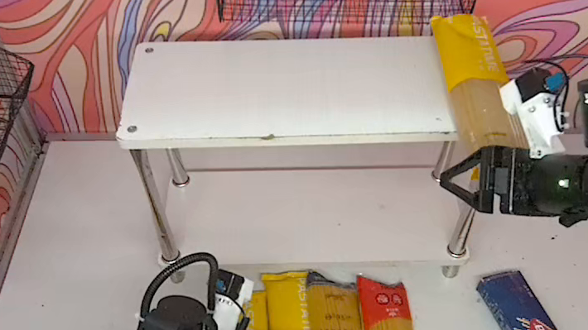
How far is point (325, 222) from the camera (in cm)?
102.2
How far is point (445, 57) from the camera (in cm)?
82.5
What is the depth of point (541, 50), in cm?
114.3
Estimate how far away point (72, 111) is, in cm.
122.5
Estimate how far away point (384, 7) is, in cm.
107.3
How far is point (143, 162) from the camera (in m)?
0.791
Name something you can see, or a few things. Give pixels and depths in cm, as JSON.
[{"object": "white two-tier shelf", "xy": [369, 92], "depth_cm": 80.2}]
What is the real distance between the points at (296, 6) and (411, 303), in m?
0.547
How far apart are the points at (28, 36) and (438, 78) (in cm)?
73.4
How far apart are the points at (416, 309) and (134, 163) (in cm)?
50.1
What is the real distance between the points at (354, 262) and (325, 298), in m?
0.073
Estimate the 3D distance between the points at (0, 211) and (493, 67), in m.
0.908
